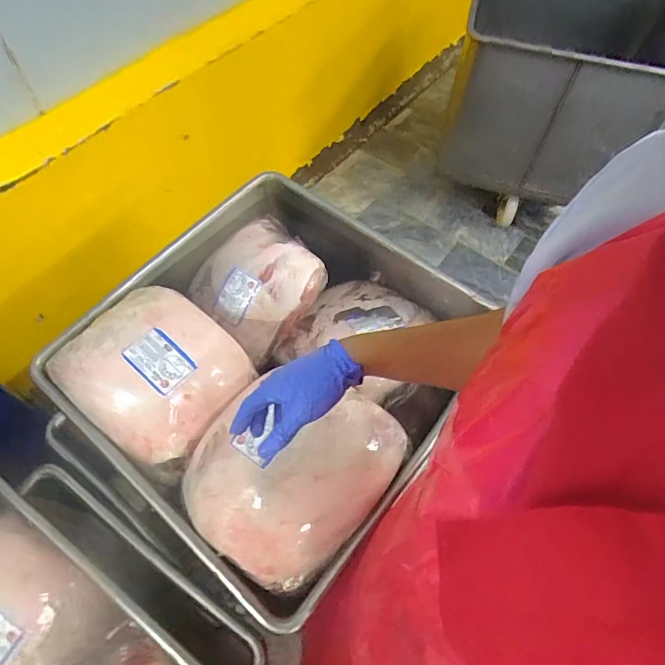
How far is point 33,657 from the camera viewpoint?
2.257 feet

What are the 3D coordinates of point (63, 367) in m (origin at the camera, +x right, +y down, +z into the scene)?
(-0.454, 0.059, 0.769)

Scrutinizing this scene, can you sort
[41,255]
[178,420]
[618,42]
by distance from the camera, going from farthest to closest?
[618,42], [41,255], [178,420]

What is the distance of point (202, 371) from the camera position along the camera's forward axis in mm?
802

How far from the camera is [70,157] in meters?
1.046

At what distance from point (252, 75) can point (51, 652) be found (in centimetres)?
146.9

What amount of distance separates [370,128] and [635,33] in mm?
984

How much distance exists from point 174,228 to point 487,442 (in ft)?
5.077

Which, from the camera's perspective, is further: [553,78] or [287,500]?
[553,78]

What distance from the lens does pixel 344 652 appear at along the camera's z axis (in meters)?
0.565

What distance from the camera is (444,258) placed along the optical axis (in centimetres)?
174.2

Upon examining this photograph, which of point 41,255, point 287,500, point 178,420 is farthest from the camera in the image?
point 41,255

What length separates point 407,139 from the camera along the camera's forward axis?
6.367 ft

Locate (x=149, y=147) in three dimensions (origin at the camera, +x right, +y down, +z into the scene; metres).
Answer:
(-0.495, -0.501, 1.231)

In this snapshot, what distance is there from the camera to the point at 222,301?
0.905 meters

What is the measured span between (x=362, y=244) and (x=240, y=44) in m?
0.637

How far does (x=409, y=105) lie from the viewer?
6.579 feet

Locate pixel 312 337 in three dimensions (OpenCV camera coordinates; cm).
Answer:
(-4.0, 0.9, 89.3)

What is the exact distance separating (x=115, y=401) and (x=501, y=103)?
4.233ft

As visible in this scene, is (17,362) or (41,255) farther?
(17,362)

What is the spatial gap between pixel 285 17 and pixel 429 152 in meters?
0.892

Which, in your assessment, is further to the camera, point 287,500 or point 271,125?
point 271,125

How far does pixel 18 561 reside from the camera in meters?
0.743
